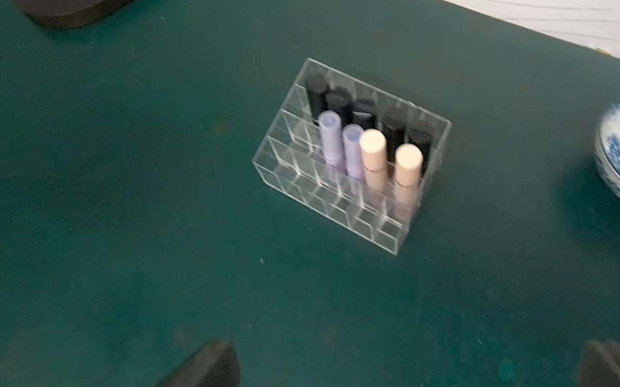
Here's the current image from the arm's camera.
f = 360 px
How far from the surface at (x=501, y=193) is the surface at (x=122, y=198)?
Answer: 36.5 centimetres
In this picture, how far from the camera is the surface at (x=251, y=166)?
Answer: 39.0 centimetres
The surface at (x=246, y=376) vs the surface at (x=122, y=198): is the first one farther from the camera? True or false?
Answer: False
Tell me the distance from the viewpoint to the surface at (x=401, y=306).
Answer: 30.3 centimetres
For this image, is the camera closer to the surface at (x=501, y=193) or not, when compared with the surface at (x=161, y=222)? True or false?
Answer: True
